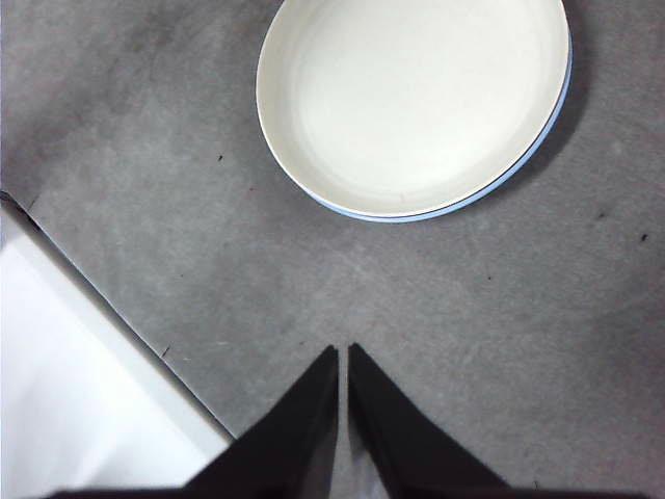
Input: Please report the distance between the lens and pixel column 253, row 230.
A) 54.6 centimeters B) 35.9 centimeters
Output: B
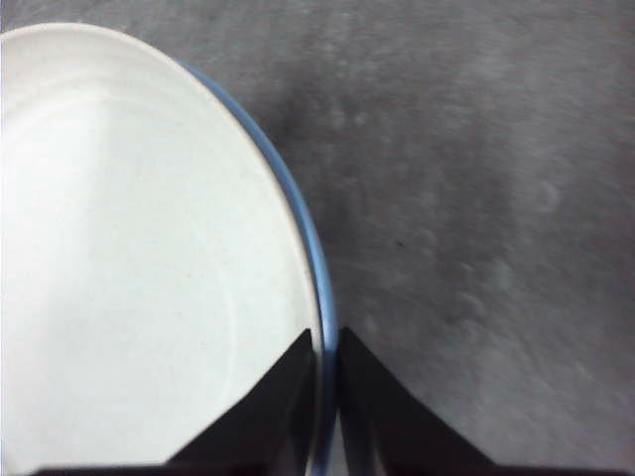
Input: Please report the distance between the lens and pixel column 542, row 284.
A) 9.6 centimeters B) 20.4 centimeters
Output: B
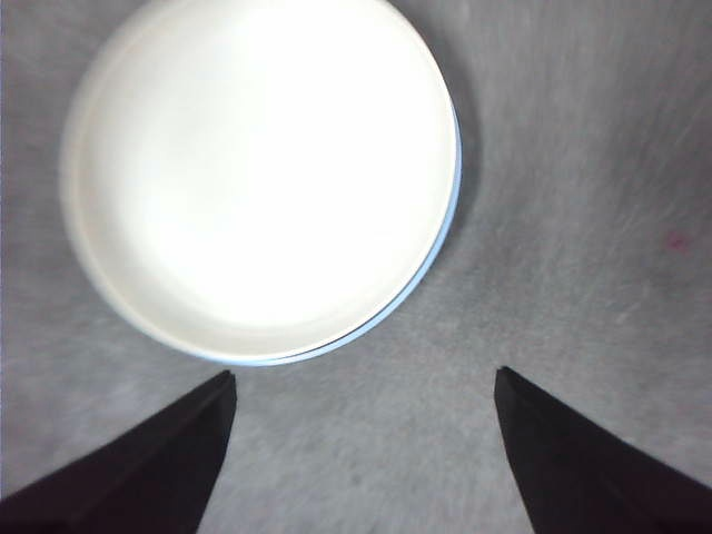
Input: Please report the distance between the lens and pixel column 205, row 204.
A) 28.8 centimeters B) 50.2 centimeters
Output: A
